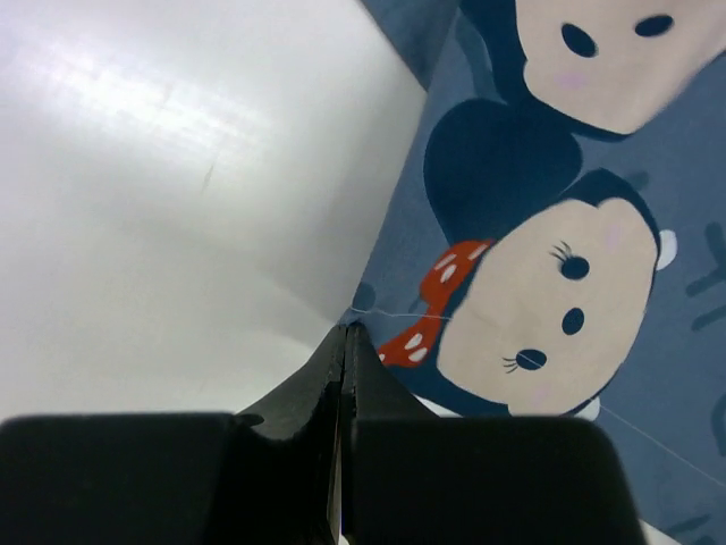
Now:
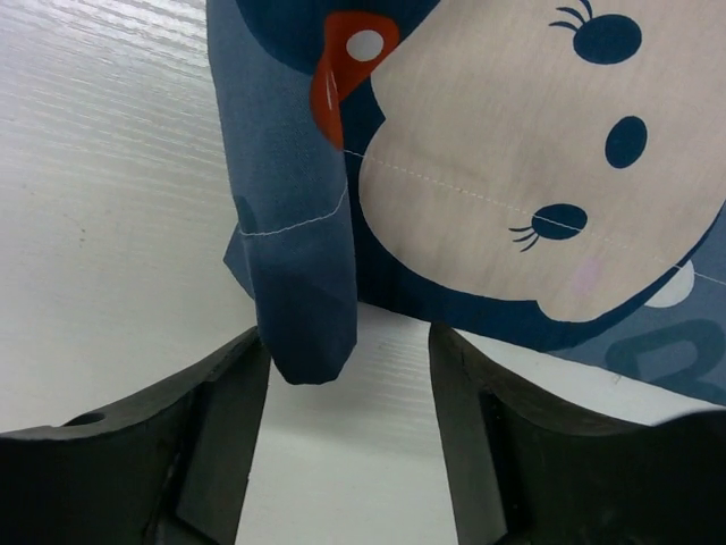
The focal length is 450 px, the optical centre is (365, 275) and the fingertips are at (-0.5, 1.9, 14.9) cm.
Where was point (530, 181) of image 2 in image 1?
[520, 332]
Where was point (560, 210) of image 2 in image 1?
[533, 353]
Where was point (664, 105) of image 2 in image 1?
[594, 305]
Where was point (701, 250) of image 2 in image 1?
[605, 391]
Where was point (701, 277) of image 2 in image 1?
[603, 408]
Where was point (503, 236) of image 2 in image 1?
[498, 362]
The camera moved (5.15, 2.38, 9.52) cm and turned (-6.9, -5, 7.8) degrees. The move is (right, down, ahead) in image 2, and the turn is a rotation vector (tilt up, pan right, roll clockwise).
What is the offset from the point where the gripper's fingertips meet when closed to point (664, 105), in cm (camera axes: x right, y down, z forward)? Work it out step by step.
Match in image 1: (594, 305)
Lens distortion: small
Without the rotation = (594, 305) rotated by (6.9, 5, -7.8) degrees = (645, 215)
Parallax in y = 215 - 105 = 110 px
Pixels from centre = 215 - 275 = -60 px
Depth = (focal length * move down - pixels from centre * move ahead) / parallax = (450 * 2.38 - (-60) * 9.52) / 110 = (1071 - (-571.2)) / 110 = 1642.2 / 110 = 14.9 cm
Right of the camera: about 10.1 cm
Down from the camera: about -5.7 cm
From the fingertips = (right, down, depth) - fingertips = (10.1, -5.7, 14.9) - (-0.5, 1.9, 14.9) = (10.6, -7.6, 0.0) cm
Between the fingers? no
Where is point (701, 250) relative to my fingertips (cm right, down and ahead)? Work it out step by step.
Match in image 1: (605, 391)
Lens distortion: small
Without the rotation = (605, 391) rotated by (6.9, 5, -7.8) degrees = (663, 302)
Parallax in y = 302 - 250 = 52 px
Pixels from centre = 302 - 275 = 27 px
Depth = (focal length * move down - pixels from centre * move ahead) / parallax = (450 * 2.38 - 27 * 9.52) / 52 = (1071 - 257.04) / 52 = 813.96 / 52 = 15.7 cm
Right of the camera: about 11.9 cm
Down from the camera: about -0.9 cm
From the fingertips = (right, down, depth) - fingertips = (11.9, -0.9, 15.7) - (-0.5, 1.9, 14.9) = (12.4, -2.8, 0.8) cm
Between the fingers? no
